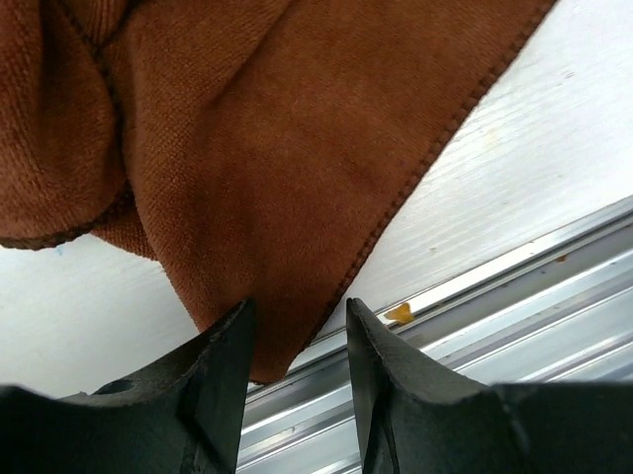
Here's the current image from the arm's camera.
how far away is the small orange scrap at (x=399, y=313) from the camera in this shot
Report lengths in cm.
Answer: The camera is 16.3 cm from the small orange scrap at (x=399, y=313).
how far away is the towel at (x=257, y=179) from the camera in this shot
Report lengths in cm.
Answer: The camera is 13.0 cm from the towel at (x=257, y=179).
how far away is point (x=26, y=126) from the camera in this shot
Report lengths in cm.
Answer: The camera is 9.3 cm from point (x=26, y=126).
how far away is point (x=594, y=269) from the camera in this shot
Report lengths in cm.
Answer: The camera is 16.5 cm from point (x=594, y=269).
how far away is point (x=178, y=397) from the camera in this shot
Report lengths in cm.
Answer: The camera is 6.4 cm from point (x=178, y=397).
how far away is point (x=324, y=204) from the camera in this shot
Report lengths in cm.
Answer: The camera is 13.5 cm from point (x=324, y=204).
